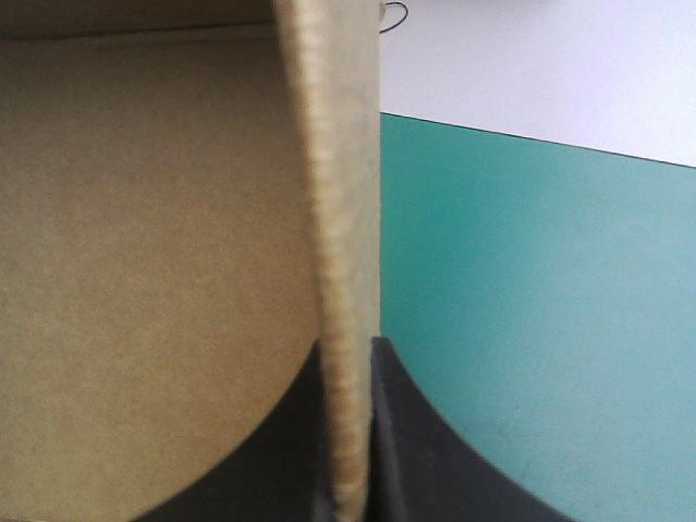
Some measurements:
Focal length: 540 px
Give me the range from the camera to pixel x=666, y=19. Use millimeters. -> 542 millimeters
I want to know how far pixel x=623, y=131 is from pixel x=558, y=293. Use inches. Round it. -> 7 inches
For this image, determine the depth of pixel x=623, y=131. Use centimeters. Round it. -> 49 centimeters
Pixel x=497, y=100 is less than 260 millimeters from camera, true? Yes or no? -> no
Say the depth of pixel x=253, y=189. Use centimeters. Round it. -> 19 centimeters
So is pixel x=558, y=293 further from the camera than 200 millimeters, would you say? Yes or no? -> yes
